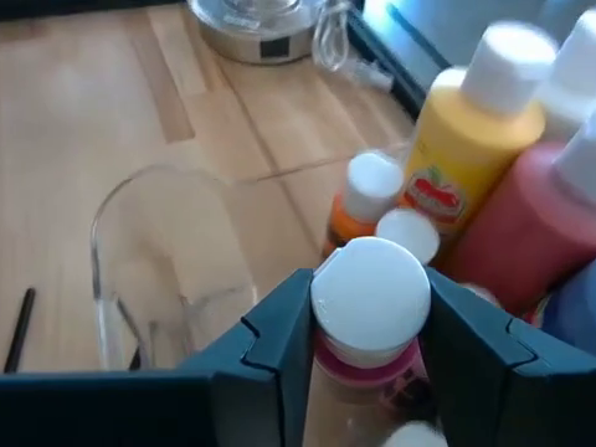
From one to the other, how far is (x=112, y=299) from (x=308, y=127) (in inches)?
7.84

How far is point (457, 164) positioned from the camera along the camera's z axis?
0.529 ft

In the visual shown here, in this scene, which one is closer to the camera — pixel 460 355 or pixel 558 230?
pixel 460 355

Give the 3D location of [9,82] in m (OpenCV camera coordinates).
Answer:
(-0.237, -0.117, 0.353)

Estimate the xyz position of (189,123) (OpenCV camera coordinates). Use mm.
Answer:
(-88, -82, 339)

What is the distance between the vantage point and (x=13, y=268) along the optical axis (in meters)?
0.26

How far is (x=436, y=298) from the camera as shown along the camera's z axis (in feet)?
0.28

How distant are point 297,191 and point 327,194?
0.02 meters

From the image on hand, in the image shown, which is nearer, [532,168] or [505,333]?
[505,333]

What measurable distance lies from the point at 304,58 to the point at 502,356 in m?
0.39

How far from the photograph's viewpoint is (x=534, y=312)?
0.14 m

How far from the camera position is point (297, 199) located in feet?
0.98

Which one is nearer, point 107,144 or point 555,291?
point 555,291

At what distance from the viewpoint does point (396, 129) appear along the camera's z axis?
350 millimetres

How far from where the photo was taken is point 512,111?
147 mm

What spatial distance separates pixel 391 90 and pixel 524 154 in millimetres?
249

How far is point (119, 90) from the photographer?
1.169 feet

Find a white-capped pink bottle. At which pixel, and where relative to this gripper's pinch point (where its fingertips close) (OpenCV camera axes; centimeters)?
(369,304), offset (-0.5, -0.1, -2.4)
